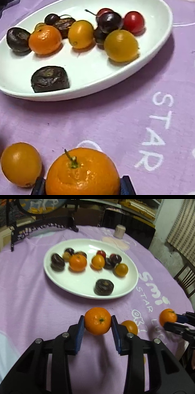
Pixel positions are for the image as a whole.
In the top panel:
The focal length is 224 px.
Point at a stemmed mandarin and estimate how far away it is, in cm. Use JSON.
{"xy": [82, 183], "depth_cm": 10.5}
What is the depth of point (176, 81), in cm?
21.1
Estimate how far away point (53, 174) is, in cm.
11.2
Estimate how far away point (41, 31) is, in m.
0.281
